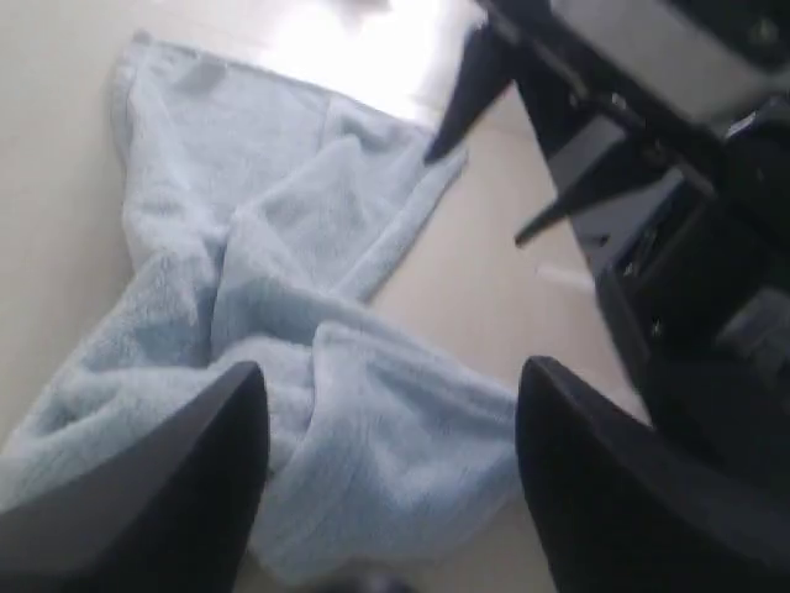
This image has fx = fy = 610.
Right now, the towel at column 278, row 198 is 0.37 m from the gripper tips.
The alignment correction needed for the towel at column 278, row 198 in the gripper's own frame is 0.09 m to the left and 0.04 m down.
